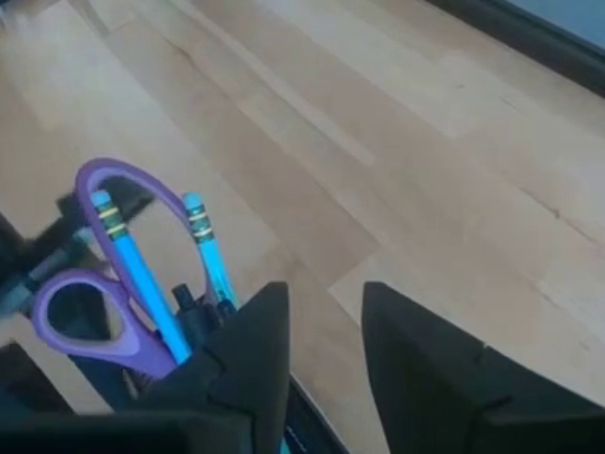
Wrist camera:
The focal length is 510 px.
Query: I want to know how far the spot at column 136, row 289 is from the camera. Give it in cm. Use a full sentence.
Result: Looking through the camera, the spot at column 136, row 289 is about 19.8 cm away.
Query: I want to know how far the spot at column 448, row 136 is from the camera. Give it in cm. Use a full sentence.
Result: Looking through the camera, the spot at column 448, row 136 is about 37.0 cm away.
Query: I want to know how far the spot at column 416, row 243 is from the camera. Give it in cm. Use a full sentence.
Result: Looking through the camera, the spot at column 416, row 243 is about 32.9 cm away.
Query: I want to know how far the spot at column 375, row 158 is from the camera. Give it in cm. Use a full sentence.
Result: Looking through the camera, the spot at column 375, row 158 is about 36.9 cm away.
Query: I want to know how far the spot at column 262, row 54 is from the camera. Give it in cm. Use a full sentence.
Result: Looking through the camera, the spot at column 262, row 54 is about 45.0 cm away.
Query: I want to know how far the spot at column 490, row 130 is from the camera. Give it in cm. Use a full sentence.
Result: Looking through the camera, the spot at column 490, row 130 is about 36.6 cm away.
